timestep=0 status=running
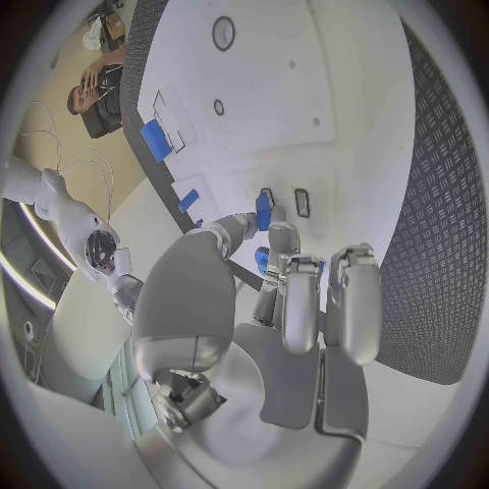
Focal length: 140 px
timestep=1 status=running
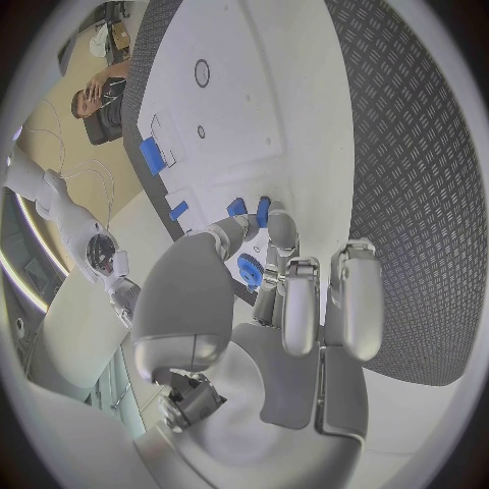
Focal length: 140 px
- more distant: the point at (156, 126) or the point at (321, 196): point at (156, 126)
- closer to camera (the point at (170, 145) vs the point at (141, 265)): point at (170, 145)
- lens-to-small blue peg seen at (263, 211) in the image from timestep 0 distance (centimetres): 12.0
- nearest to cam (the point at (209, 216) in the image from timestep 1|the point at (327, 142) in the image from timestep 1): point at (327, 142) in the image from timestep 1
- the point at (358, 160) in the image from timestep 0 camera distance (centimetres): 6.0
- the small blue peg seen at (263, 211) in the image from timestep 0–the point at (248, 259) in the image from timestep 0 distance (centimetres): 18.2
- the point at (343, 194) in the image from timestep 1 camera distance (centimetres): 8.2
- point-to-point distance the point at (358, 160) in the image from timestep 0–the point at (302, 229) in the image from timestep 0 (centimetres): 7.2
